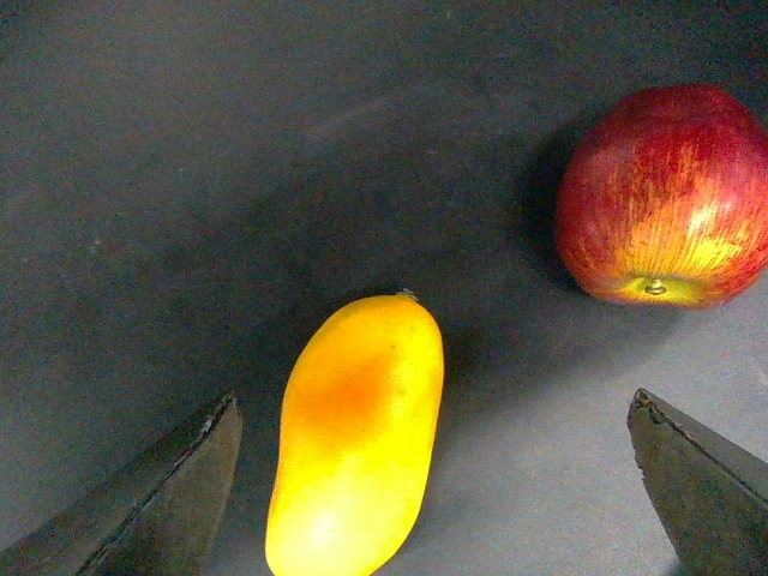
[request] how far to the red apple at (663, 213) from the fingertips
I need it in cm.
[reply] approx. 10.6 cm
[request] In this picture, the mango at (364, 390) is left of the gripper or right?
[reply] left
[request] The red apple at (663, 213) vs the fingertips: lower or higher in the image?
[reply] higher
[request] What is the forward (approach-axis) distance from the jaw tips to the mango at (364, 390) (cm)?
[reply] approx. 5.4 cm
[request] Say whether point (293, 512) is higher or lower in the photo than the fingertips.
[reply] lower
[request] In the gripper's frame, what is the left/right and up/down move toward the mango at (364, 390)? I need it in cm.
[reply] left 1.5 cm, then down 4.5 cm
